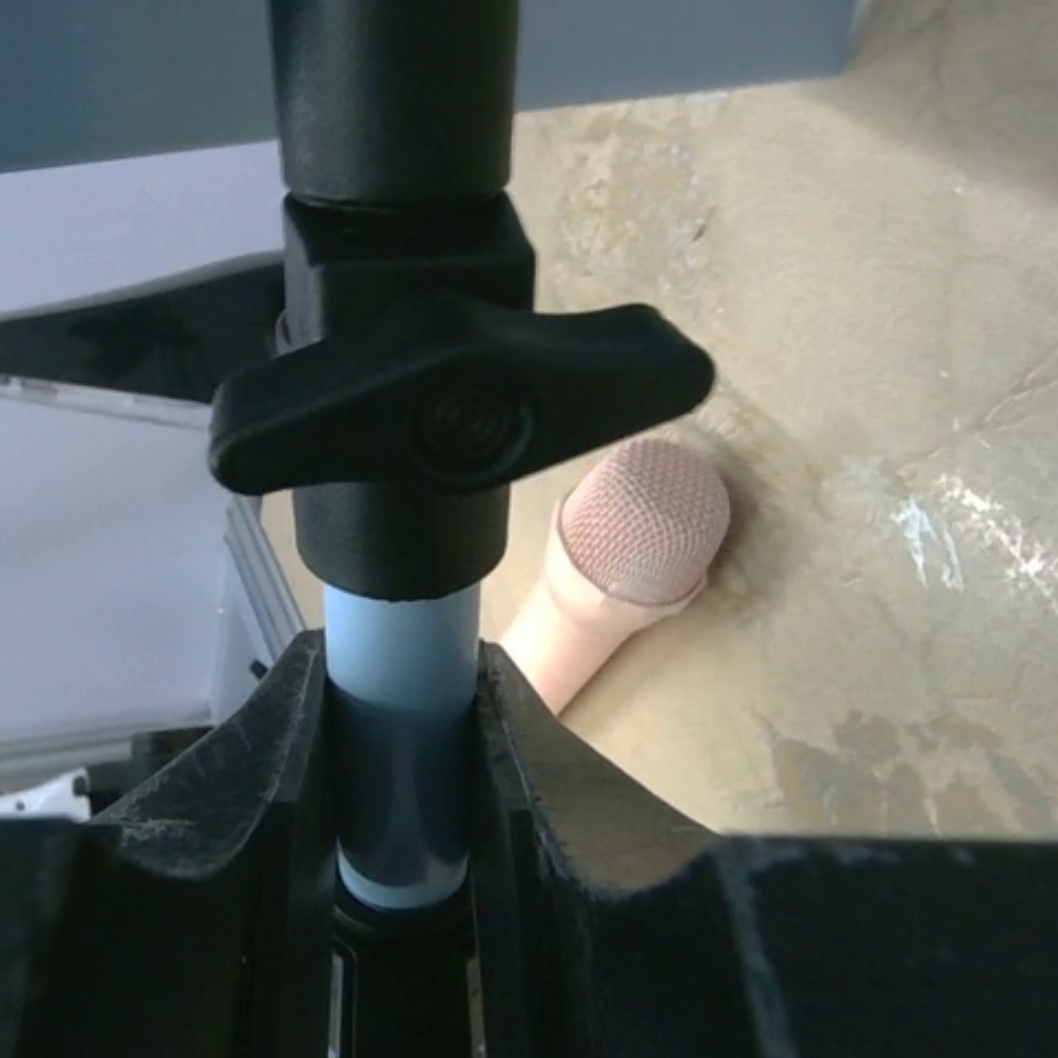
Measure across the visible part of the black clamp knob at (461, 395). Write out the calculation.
Real size ≈ 1.7 cm
Opposite edges: (461, 296), (461, 492)
Size in pixels = 492 - 296 = 196 px
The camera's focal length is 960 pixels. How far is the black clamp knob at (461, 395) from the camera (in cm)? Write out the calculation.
Depth = focal length · real size / size in pixels = 960 · 1.7 / 196 = 8.3 cm
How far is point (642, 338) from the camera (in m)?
0.088
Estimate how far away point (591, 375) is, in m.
0.086
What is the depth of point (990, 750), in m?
0.217
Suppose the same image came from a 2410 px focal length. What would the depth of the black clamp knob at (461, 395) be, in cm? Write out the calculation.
Depth = focal length · real size / size in pixels = 2410 · 1.7 / 196 = 20.9 cm
